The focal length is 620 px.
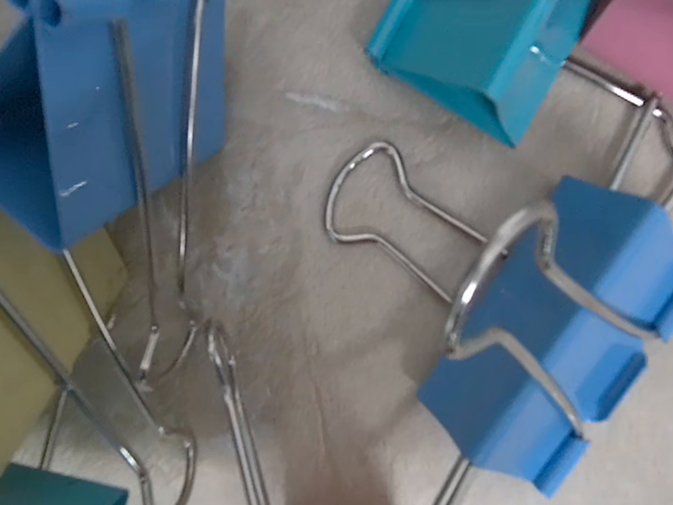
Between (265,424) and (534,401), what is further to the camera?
(265,424)

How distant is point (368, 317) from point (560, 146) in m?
0.047

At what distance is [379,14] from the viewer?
11.8cm

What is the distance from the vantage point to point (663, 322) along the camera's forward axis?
0.104 m

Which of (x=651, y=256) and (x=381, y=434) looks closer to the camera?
(x=651, y=256)

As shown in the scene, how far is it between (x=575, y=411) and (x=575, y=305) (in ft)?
0.057

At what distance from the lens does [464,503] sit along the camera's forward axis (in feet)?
0.401

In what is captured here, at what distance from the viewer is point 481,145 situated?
118mm

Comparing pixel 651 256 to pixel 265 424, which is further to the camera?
pixel 265 424

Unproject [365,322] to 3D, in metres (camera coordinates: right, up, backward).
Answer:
(0.006, -0.013, -0.121)

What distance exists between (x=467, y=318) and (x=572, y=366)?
0.076 ft

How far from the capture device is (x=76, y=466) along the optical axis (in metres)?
0.126

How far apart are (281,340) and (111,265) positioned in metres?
0.035

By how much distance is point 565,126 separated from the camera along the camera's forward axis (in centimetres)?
11.7

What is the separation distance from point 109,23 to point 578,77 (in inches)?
3.22

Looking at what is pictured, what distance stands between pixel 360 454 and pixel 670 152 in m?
0.081

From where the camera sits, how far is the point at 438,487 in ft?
0.402

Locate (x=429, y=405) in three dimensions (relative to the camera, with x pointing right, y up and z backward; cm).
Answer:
(1.8, -2.8, -11.8)

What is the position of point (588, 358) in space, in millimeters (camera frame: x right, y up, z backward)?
(43, -17, -104)

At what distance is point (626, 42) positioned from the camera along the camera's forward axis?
0.108m

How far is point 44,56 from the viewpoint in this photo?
0.076 m
